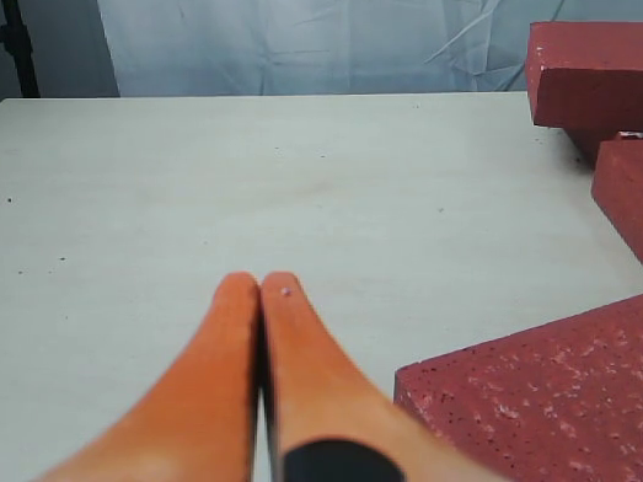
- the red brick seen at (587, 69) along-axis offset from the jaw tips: 34.6cm
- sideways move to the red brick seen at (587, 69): Right 24.6cm
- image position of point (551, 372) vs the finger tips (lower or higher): Lower
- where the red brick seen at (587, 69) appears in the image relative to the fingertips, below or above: Above
